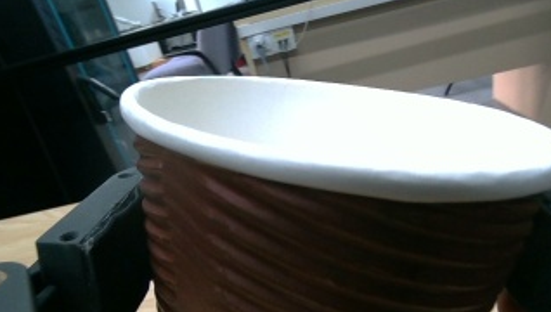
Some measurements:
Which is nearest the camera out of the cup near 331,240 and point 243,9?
Going with the cup near 331,240.

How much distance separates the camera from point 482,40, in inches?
Around 54.0 inches.

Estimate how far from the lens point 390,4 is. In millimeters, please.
The depth is 1332 millimeters.

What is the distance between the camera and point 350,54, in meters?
That's 1.414 meters.

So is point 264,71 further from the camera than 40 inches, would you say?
yes

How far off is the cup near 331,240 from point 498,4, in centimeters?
That's roughly 159.1 centimeters.

